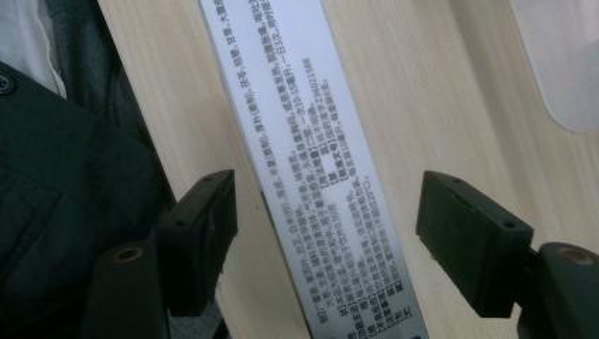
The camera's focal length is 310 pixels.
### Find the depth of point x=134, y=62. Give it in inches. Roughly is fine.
6 inches

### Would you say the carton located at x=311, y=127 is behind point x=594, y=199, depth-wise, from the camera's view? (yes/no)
no

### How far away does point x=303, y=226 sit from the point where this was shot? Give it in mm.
69 millimetres

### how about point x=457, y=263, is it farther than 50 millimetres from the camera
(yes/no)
yes

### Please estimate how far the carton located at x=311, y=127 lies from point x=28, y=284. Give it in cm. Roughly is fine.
25 centimetres

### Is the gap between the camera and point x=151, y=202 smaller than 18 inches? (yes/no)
yes

